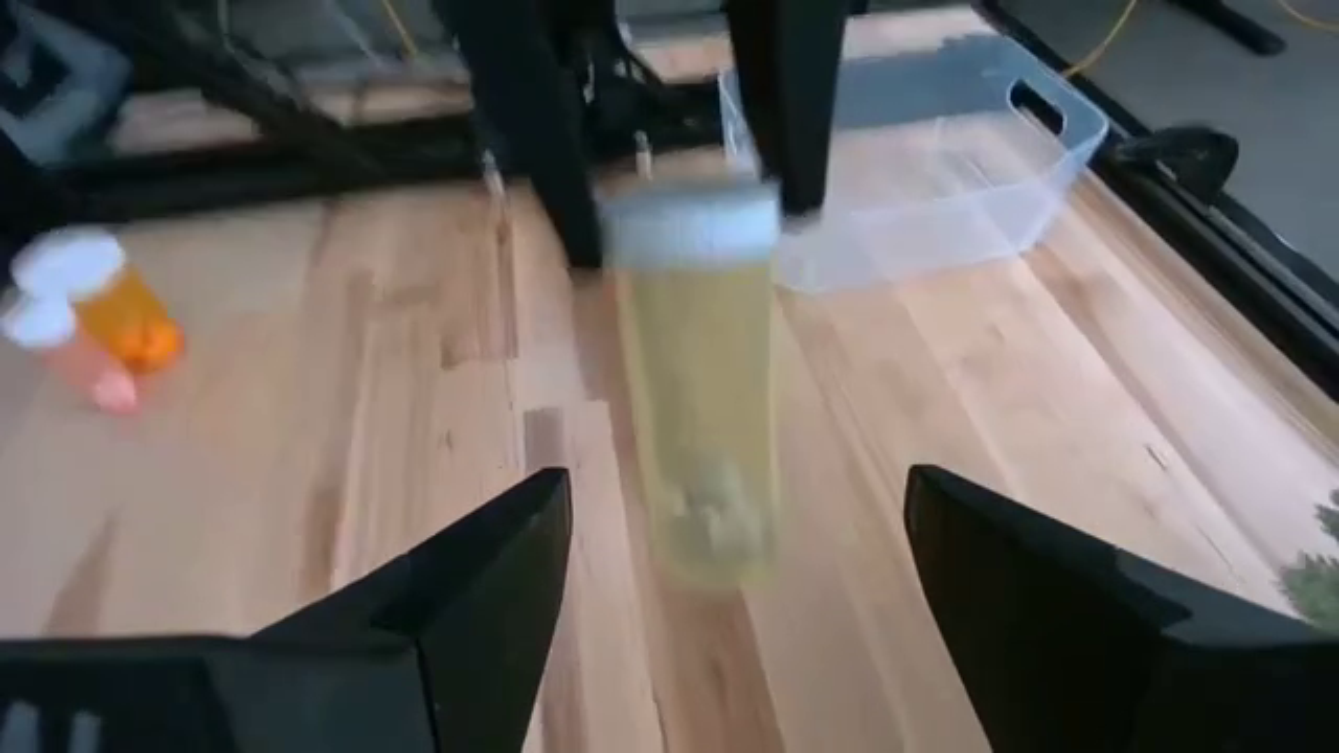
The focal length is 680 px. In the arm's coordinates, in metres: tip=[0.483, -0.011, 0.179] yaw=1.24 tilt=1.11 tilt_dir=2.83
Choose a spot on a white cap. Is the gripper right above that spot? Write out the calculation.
White cap: pixel (67, 264)
Going straight down, the gripper lands at: (747, 490)
Offset right in the image ≈ -0.323 m
Offset up in the image ≈ 0.207 m
Image right, in the arm's axes = (cos(yaw), sin(yaw)) = (cos(1.24), sin(1.24)) = (0.325, 0.946)
Image up, in the arm's axes = (-sin(yaw), cos(yaw)) = (-0.946, 0.325)
Move = offset right · image right + offset up · image up = -0.323 · (0.325, 0.946) + 0.207 · (-0.946, 0.325) = (-0.301, -0.238) m
Goal = tip + move = (0.483, -0.011) + (-0.301, -0.238) = (0.182, -0.249) m
Length of the move = √((-0.301)² + (-0.238)²) = 0.384 m
Lined up (within 0.02 m)? 0.384 ≥ 0.02, so no
